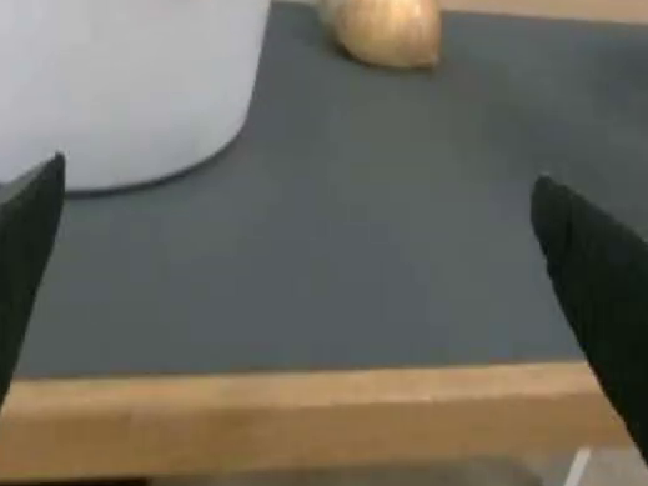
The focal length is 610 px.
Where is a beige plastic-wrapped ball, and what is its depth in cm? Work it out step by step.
Position in the image: (385, 21)
Opposite edges: (322, 6), (438, 6)
Apparent span = 438 - 322 = 116 px
Physical span ≈ 8.4 cm
Distance from the camera = focal length · physical span / apparent span = 610 · 8.4 / 116 = 44.2 cm
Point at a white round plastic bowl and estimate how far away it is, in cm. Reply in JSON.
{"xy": [69, 0], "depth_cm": 23.5}
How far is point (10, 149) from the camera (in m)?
0.269
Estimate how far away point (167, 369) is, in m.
0.208
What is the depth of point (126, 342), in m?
0.216
